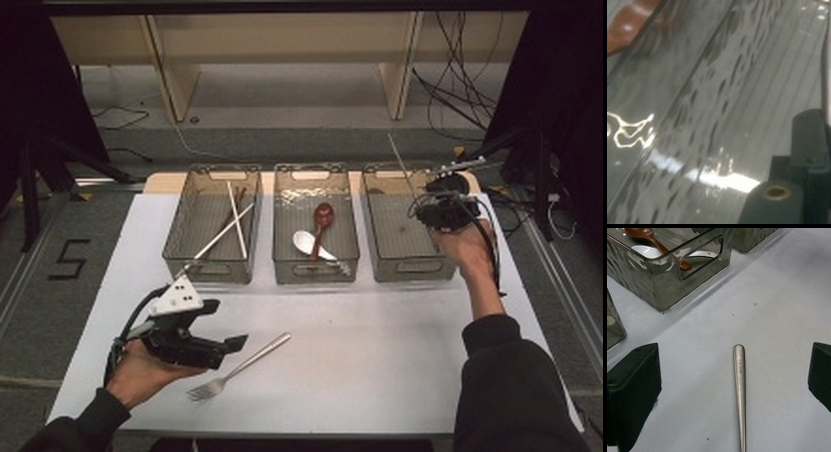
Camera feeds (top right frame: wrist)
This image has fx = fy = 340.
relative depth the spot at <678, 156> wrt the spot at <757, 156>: -0.039 metres.
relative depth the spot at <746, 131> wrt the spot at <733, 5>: 0.042 metres.
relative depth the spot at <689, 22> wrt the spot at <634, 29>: -0.038 metres.
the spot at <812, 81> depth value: 0.248 metres.
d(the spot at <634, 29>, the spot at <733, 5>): 0.098 metres.
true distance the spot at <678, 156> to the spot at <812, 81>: 0.115 metres.
